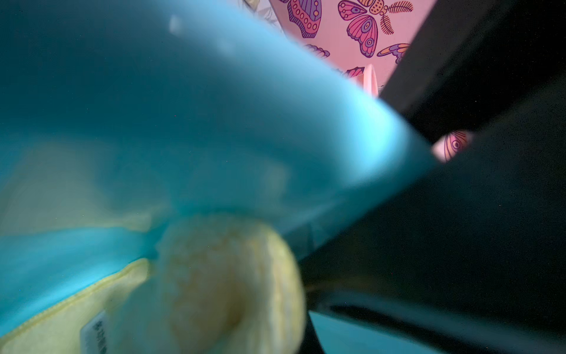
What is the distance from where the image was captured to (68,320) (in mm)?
96

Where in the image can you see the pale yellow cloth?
[214,285]

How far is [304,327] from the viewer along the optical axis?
0.07 meters

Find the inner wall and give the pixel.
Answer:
(183, 123)

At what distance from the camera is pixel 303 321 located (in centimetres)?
7.2

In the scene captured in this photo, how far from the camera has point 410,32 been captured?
0.52 m
